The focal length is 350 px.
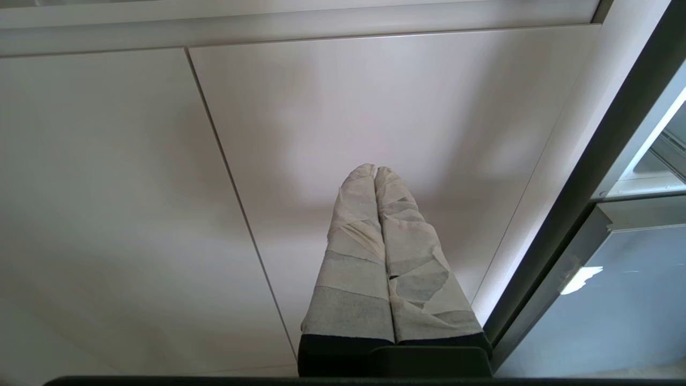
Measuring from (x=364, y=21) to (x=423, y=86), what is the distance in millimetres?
106

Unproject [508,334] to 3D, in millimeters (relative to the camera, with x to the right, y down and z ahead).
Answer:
(417, 336, 867)

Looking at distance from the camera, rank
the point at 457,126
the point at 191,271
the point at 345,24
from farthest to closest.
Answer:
1. the point at 191,271
2. the point at 457,126
3. the point at 345,24

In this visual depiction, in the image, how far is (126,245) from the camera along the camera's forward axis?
60.1 centimetres

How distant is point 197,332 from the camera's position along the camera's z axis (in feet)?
2.893

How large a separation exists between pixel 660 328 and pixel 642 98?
72.4 centimetres

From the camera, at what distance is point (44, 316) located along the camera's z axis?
761mm

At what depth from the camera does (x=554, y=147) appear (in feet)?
1.686

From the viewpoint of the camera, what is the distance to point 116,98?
0.401 metres

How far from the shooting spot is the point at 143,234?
58.2 centimetres

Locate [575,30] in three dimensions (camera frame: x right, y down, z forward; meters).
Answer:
(0.261, -0.185, 0.388)

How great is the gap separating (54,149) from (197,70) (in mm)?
226

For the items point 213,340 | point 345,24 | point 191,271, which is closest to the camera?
point 345,24

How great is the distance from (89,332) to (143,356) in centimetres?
18.4

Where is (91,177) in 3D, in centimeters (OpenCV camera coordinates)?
(-33.8, -2.8, 48.4)

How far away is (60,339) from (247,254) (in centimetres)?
53.9

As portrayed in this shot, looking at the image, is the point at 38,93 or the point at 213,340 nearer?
the point at 38,93

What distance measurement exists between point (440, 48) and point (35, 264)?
0.739 meters

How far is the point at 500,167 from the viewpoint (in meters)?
0.534

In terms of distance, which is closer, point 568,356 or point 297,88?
point 297,88

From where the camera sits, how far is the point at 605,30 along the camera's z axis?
0.391 m

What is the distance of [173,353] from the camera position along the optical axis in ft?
3.189

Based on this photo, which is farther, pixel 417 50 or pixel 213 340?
pixel 213 340
